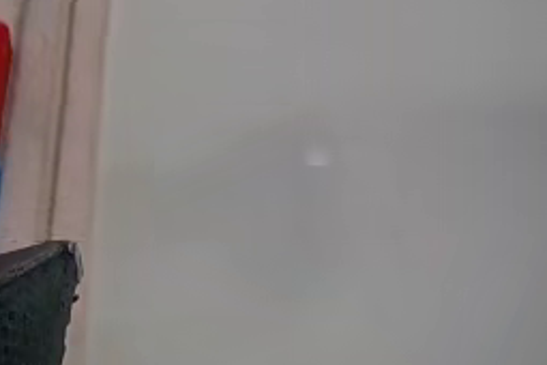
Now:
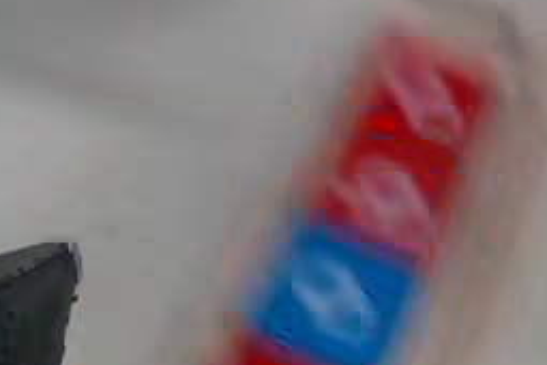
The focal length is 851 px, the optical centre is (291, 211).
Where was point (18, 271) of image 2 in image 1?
on the gripper
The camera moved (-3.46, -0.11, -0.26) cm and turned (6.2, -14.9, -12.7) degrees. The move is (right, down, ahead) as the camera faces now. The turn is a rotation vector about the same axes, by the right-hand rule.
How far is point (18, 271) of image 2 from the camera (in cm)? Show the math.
Match in image 1: it moves with the camera, so can't triangulate
Estimated depth ≈ 8.2 cm
